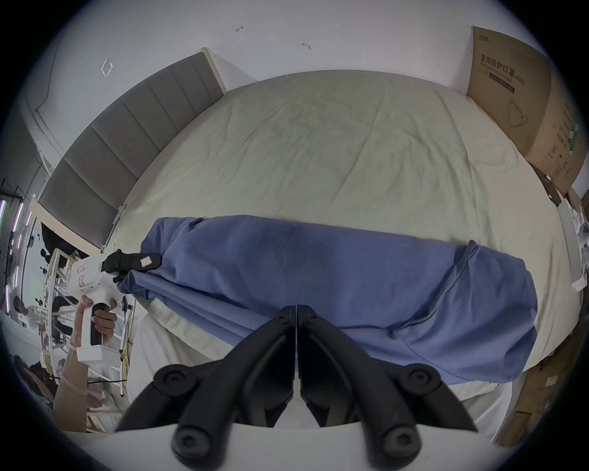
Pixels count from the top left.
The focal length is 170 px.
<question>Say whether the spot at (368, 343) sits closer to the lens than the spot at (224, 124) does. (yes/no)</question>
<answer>Yes.</answer>
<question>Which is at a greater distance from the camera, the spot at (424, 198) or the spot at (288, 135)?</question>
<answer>The spot at (288, 135).</answer>
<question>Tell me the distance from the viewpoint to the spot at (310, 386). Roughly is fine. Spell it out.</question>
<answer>Seventy-two millimetres.</answer>
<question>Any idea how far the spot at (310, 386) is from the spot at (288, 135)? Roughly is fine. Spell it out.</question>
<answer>Three hundred ninety-six millimetres.</answer>
